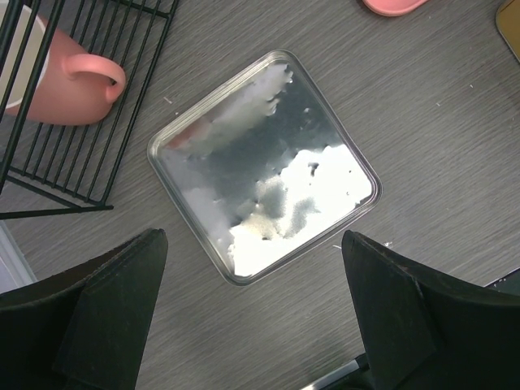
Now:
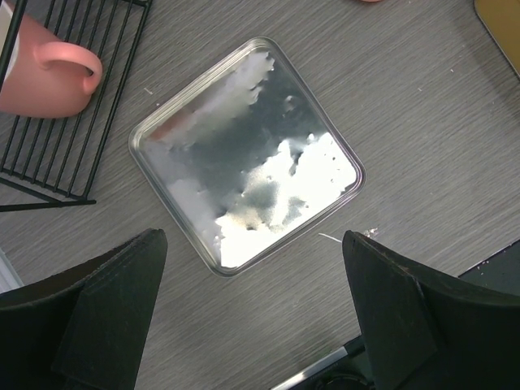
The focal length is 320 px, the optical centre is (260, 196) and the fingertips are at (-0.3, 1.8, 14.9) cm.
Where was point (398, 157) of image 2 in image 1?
[415, 171]
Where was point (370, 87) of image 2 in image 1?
[388, 101]
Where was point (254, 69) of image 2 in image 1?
[272, 80]
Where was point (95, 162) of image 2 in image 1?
[114, 169]
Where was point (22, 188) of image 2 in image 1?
[42, 192]
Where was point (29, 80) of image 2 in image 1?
[56, 90]
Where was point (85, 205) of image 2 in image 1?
[103, 210]
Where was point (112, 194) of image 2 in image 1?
[129, 200]
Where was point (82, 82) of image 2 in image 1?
[105, 91]
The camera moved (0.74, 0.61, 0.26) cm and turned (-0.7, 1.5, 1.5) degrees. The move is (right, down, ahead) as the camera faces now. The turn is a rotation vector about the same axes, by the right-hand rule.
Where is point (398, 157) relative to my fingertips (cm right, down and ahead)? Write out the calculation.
Same point in image 1: (415, 171)
Lens distortion: small
Without the rotation = (415, 171) rotated by (0.7, -1.5, -1.5) degrees = (404, 163)
Shift in x = 404 − 398 = 6 px, too small to triangulate
Depth by eye ≈ 31.3 cm
Right of the camera = (x − centre x) × depth ÷ focal length = (398 − 260) × 31.3 ÷ 320 = 13.5 cm
Down from the camera = (y − centre y) × depth ÷ focal length = (157 − 196) × 31.3 ÷ 320 = -3.8 cm
Offset = (right, down, depth) − fingertips = (13.5, -3.8, 31.3) − (-0.3, 1.8, 14.9) = (13.8, -5.6, 16.4) cm
Between the fingers? no
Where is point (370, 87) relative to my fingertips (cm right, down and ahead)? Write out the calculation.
Same point in image 1: (388, 101)
Lens distortion: small
Without the rotation = (388, 101) rotated by (0.7, -1.5, -1.5) degrees = (376, 95)
Shift in y = 95 − 87 = 8 px, too small to triangulate
Depth by eye ≈ 31.3 cm
Right of the camera = (x − centre x) × depth ÷ focal length = (370 − 260) × 31.3 ÷ 320 = 10.8 cm
Down from the camera = (y − centre y) × depth ÷ focal length = (87 − 196) × 31.3 ÷ 320 = -10.7 cm
Offset = (right, down, depth) − fingertips = (10.8, -10.7, 31.3) − (-0.3, 1.8, 14.9) = (11.1, -12.5, 16.4) cm
Between the fingers? no
